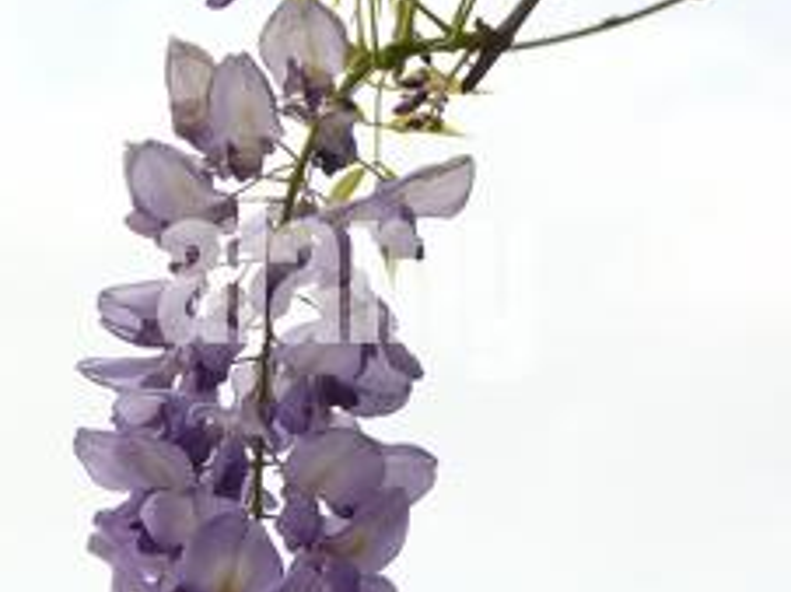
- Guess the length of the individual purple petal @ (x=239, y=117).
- 0.9 in.
